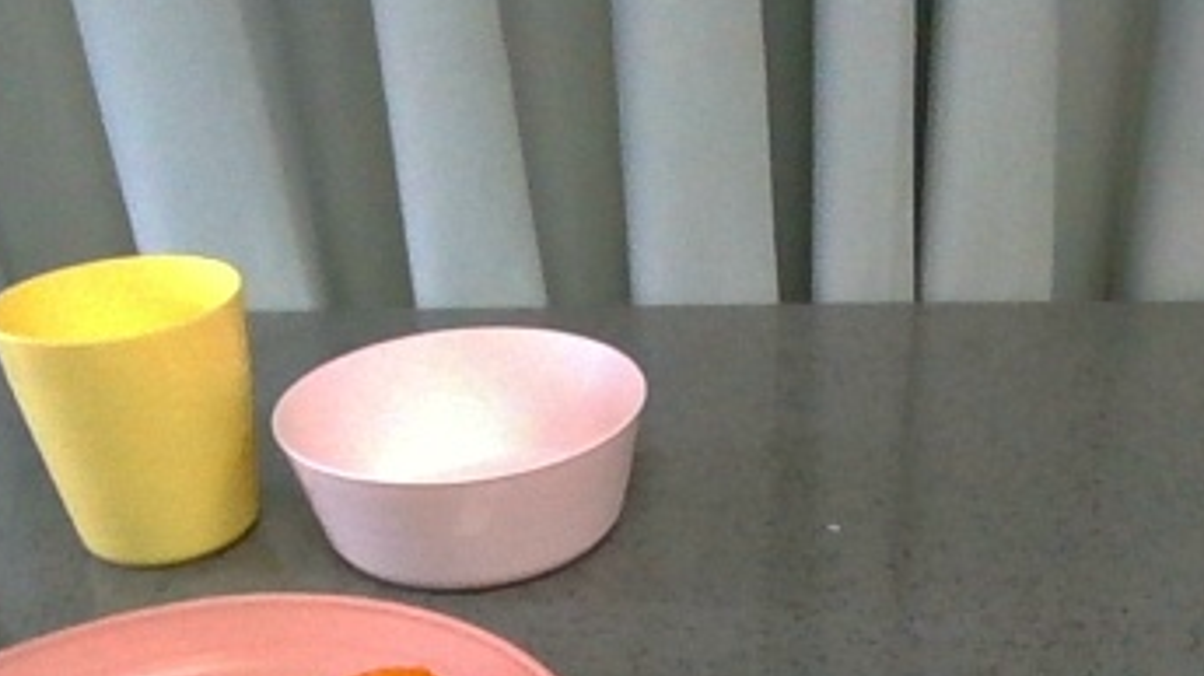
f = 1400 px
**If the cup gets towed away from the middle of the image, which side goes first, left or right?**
Left.

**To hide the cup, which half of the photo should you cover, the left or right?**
Left.

